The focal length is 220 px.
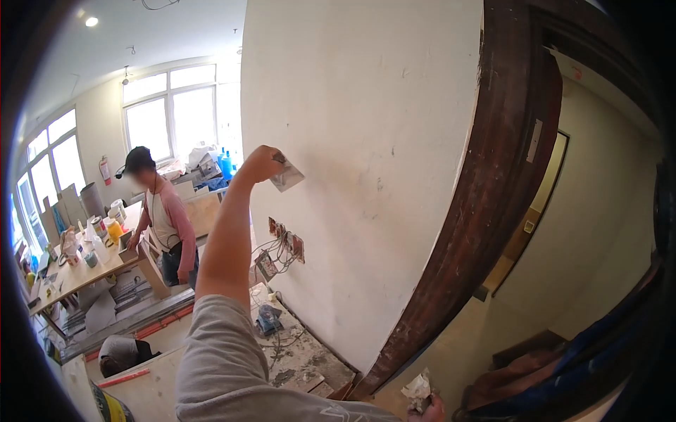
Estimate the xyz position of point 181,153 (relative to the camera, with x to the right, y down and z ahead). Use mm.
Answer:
(-2421, -902, 2485)

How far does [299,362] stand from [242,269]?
2.387ft

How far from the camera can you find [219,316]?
229 mm

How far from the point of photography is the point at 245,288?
33.8cm

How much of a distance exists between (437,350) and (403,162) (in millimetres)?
2108

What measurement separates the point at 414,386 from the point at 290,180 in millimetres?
581

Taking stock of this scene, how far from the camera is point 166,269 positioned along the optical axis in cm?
122.3

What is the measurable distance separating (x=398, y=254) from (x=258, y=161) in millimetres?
349

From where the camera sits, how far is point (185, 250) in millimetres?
1120

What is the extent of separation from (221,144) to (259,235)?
2.840 metres

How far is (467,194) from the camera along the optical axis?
10.84 inches

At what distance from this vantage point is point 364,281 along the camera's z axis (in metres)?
0.543

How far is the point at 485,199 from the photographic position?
0.257 metres

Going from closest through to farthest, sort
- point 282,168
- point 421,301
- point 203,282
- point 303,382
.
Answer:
1. point 203,282
2. point 421,301
3. point 282,168
4. point 303,382

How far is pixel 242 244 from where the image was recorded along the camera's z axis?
1.211 ft

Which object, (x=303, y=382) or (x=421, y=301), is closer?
(x=421, y=301)

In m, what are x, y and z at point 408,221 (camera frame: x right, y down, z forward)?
(0.120, 0.015, 0.379)

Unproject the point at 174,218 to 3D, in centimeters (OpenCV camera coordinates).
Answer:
(-101.4, 3.3, 100.8)

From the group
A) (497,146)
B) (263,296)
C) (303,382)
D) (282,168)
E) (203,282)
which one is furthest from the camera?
(263,296)

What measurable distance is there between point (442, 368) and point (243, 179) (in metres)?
2.130

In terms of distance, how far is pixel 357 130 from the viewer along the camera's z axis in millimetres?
398

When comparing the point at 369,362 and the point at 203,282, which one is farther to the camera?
the point at 369,362

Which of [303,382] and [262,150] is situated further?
[303,382]
